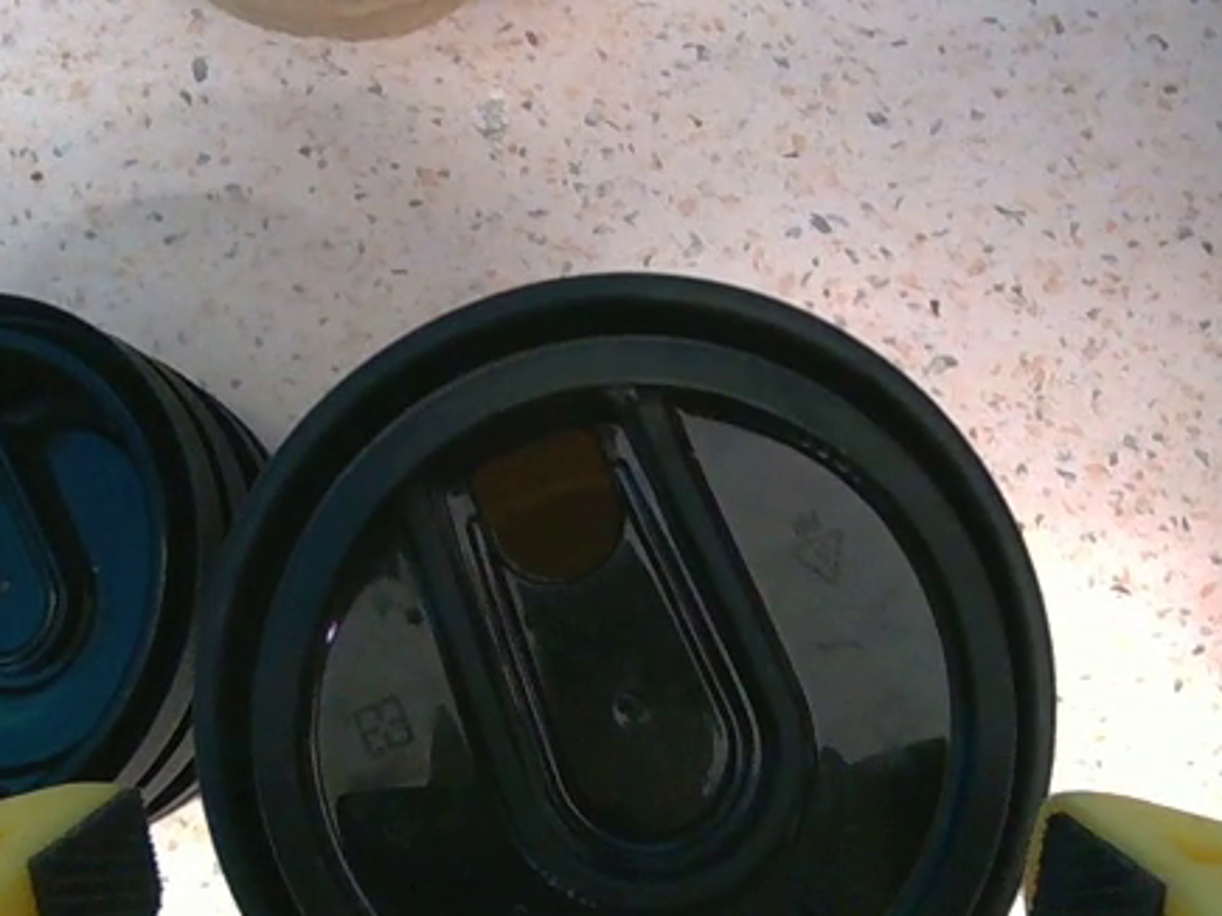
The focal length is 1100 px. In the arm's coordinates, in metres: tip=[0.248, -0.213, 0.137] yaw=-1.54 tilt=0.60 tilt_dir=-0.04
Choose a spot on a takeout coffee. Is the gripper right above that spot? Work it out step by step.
Takeout coffee: pixel (625, 701)
Spot straight below the gripper: (577, 814)
Error right in the picture ≈ 0.004 m
Error up in the picture ≈ 0.011 m
Picture right, in the arm's axes = (cos(yaw), sin(yaw)) = (cos(-1.54), sin(-1.54)) = (0.031, -1.000)
Picture up, in the arm's axes = (-sin(yaw), cos(yaw)) = (1.000, 0.031)
Move = error right · picture right + error up · picture up = 0.004 · (0.031, -1.000) + 0.011 · (1.000, 0.031) = (0.011, -0.004) m
Target = tip + move = (0.248, -0.213) + (0.011, -0.004) = (0.259, -0.217) m
Length of the move = √(0.011² + (-0.004)²) = 0.012 m
Lined up (within 0.02 m)? 0.012 < 0.02, so yes
